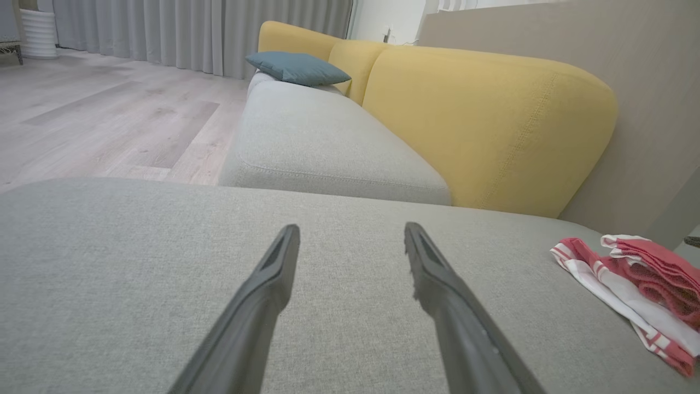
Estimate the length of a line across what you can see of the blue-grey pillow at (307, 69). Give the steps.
Actual size ≈ 65.5 cm
Edges: (246, 58), (350, 77)
Size in the image = √((350 - 246)² + (77 - 58)²) = 106 px
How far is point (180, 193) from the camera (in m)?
0.337
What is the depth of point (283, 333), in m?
0.195
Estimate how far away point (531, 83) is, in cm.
58.2
